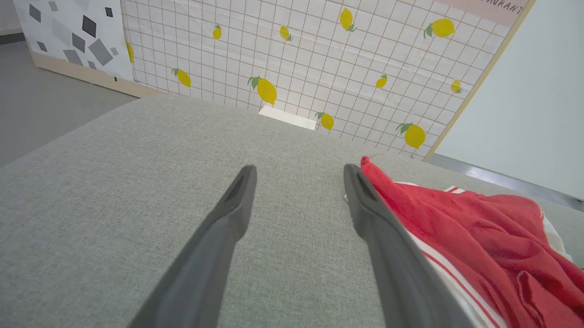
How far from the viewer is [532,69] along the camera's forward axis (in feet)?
2.55

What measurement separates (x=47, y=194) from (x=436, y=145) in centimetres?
100.9

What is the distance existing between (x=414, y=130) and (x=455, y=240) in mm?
731

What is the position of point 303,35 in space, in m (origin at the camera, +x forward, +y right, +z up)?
(0.716, 0.039, 0.387)

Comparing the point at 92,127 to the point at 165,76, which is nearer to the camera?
the point at 92,127

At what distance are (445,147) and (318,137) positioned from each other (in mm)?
947

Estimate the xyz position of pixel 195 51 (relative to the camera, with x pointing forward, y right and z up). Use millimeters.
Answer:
(806, -349, 379)

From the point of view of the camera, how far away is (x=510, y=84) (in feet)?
2.70

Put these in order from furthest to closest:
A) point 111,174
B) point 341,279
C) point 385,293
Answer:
1. point 111,174
2. point 341,279
3. point 385,293

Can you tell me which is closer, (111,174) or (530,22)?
(111,174)

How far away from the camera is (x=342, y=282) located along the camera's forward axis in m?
0.17

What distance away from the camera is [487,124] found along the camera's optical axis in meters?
0.93

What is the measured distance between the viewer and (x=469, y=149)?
100.3 cm

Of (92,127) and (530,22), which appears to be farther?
(530,22)

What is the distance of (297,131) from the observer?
0.35 meters

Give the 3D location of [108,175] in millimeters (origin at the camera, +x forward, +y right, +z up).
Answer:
(206, -173, -19)

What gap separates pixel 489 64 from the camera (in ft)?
2.19

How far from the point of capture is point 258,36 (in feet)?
2.42

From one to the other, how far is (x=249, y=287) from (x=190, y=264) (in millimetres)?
107

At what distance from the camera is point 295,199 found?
0.22 metres

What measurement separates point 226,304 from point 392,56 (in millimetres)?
787

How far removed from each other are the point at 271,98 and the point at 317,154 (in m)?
0.60

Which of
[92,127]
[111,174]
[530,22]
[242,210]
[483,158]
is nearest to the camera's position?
[242,210]
